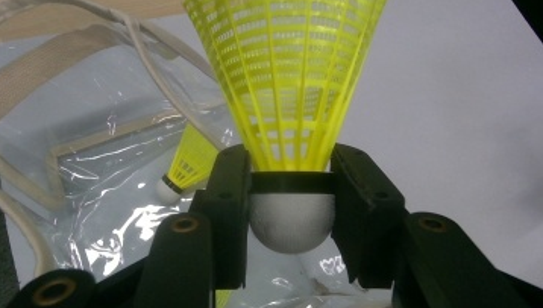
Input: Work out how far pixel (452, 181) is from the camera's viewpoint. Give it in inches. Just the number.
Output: 17.1
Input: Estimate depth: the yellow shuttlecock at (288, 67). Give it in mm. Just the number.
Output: 93
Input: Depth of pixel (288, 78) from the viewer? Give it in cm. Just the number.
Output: 9.4
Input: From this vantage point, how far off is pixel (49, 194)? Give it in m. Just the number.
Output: 0.281
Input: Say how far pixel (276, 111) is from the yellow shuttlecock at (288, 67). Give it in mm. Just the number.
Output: 13
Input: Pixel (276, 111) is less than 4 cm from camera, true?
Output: No
